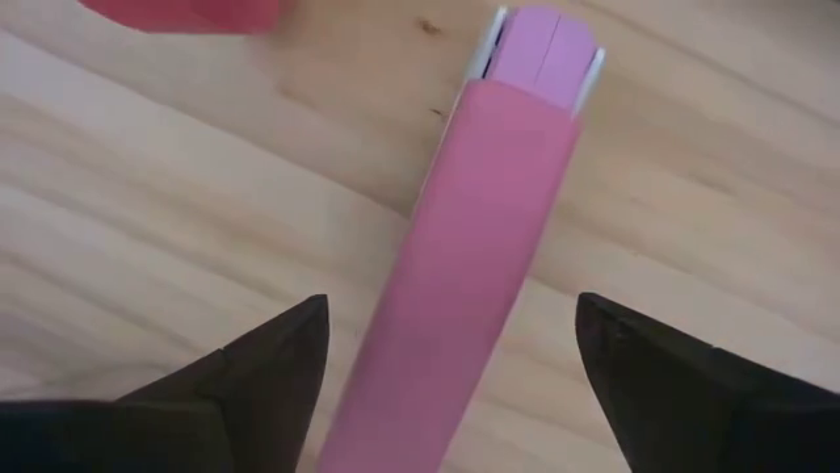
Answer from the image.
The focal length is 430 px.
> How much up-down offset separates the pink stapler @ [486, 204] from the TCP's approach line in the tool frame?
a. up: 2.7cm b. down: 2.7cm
a
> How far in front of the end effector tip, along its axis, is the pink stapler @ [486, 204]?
0.6cm
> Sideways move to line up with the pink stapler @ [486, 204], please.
right: 0.7cm
